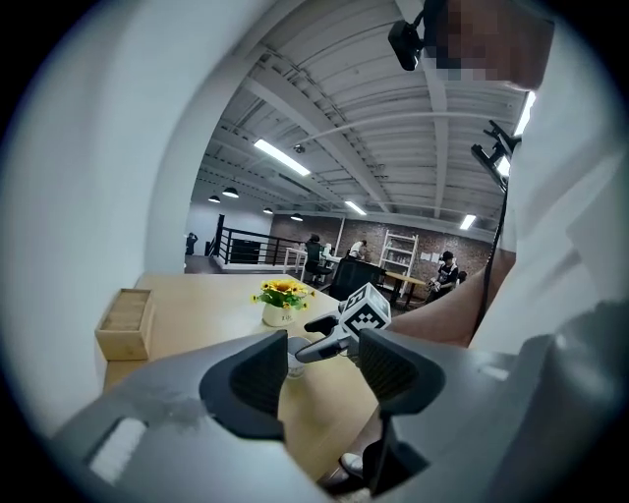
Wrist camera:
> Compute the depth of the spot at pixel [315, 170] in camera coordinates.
roughly 345.4 centimetres
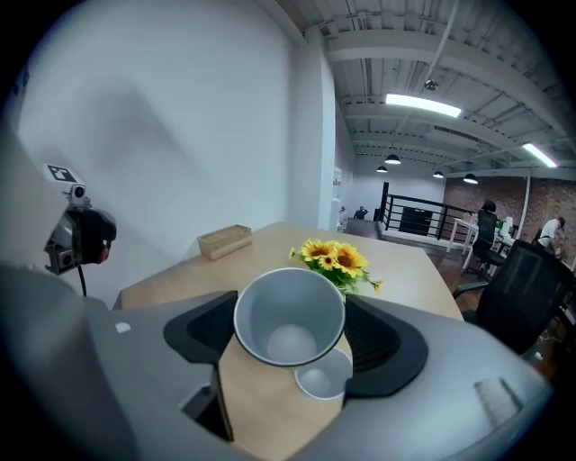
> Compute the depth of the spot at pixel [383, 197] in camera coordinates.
roughly 332.2 centimetres
